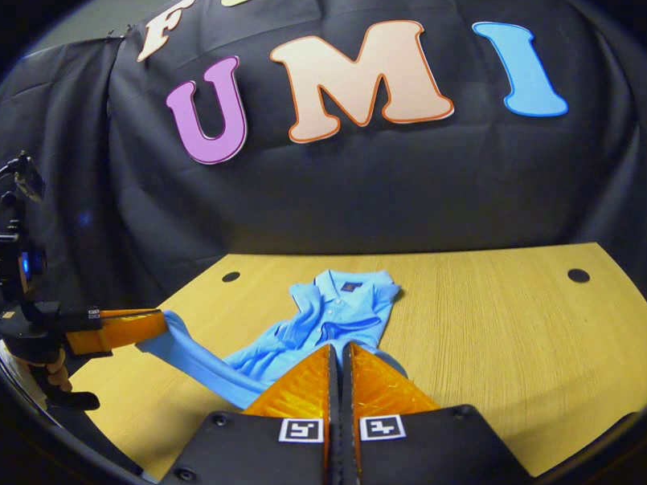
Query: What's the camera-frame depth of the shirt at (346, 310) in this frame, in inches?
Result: 18.0 inches
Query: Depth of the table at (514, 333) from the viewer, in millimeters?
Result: 280 millimeters
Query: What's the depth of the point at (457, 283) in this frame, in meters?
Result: 0.439 meters
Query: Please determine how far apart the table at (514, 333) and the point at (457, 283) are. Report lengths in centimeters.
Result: 17.5 centimeters
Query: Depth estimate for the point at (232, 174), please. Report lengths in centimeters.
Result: 63.3 centimeters
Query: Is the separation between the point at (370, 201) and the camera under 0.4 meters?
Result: No
